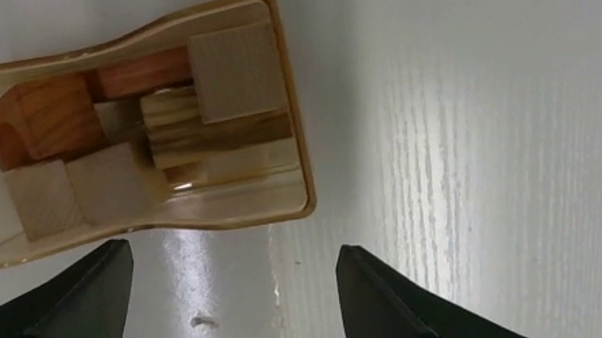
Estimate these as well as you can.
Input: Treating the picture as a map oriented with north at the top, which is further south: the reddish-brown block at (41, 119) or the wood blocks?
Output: the wood blocks
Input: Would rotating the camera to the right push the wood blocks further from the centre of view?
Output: yes
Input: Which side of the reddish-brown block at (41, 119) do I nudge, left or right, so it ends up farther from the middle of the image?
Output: right
